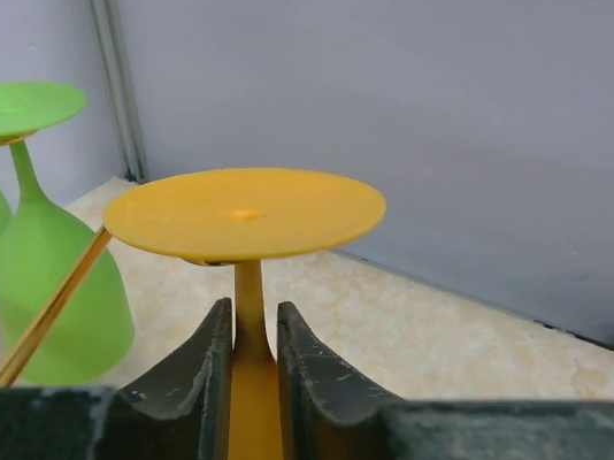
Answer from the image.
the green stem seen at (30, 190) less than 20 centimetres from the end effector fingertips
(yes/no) yes
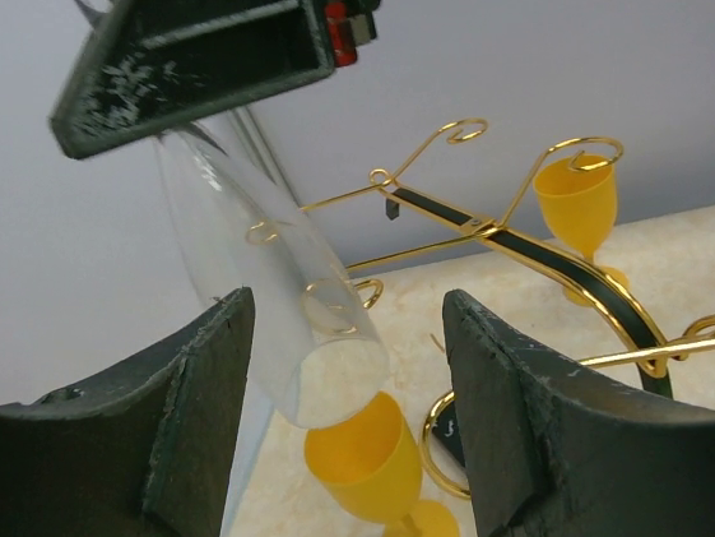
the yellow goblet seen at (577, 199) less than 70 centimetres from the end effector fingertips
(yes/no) yes
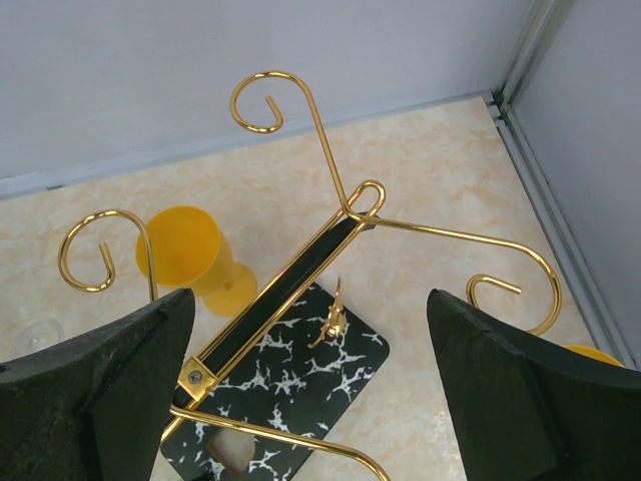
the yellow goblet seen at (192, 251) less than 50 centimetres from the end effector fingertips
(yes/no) yes
